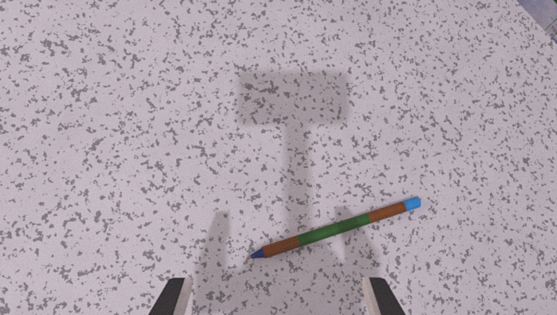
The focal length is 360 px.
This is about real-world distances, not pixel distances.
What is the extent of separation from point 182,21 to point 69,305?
186mm

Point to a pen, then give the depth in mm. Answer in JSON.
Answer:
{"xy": [335, 228], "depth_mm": 223}

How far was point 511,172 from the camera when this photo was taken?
26.3 cm

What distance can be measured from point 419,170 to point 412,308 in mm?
91

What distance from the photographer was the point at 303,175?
23.4cm

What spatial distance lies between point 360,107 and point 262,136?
0.07m

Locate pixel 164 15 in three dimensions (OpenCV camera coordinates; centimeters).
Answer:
(-7.7, -9.6, 24.1)

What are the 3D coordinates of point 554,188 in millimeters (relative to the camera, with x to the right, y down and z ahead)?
(206, 23, 267)

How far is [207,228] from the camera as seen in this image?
217mm

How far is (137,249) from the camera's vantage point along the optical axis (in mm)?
207

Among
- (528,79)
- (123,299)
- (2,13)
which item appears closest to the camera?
(123,299)

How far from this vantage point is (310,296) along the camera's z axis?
21.9 centimetres

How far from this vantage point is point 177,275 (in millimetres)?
208

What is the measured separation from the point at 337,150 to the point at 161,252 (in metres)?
0.13

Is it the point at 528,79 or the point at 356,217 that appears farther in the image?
the point at 528,79

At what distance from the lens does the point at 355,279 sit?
0.23 meters

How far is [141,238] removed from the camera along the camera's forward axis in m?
0.21

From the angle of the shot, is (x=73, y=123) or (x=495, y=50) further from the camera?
(x=495, y=50)
